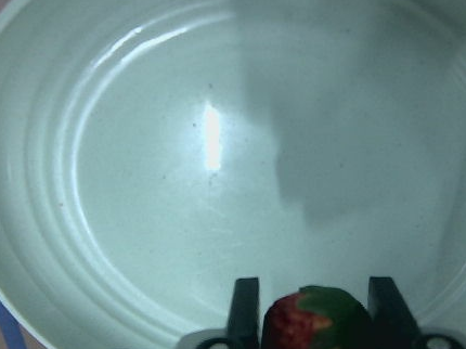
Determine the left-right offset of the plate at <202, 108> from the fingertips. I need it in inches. Should be 1.4 inches left.
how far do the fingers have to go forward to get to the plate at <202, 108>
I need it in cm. Roughly 1.0 centimeters.
